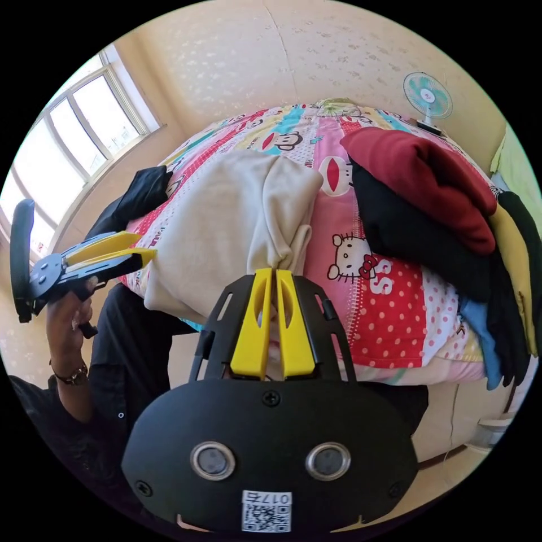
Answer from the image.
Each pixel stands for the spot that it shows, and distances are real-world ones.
| Euclidean distance the spot at pixel 205,342 to the spot at pixel 363,365 | 0.191 m. |
| viewer distance to the spot at pixel 355,247 | 0.217 m. |
| the spot at pixel 227,328 distance from viewpoint | 0.074 m. |
| range offset the spot at pixel 367,268 behind the spot at pixel 363,365 | 0.034 m. |
| the spot at pixel 322,276-the spot at pixel 205,342 closer to camera | The spot at pixel 205,342. |
| the spot at pixel 138,326 distance from lens | 0.321 m. |
| direct distance the spot at pixel 355,247–the spot at pixel 367,268 | 0.041 m. |
| estimated 3D distance, the spot at pixel 138,326 to the spot at pixel 227,328 | 0.427 m. |
